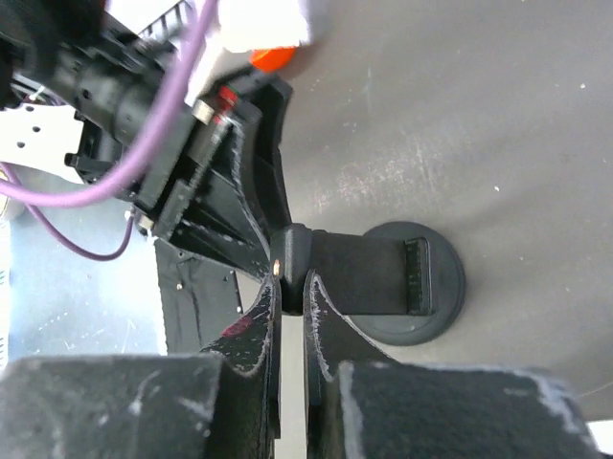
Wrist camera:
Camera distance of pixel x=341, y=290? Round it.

7 inches

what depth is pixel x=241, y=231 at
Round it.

9 inches

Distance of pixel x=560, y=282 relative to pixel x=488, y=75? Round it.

8 inches

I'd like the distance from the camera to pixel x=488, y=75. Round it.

14 inches

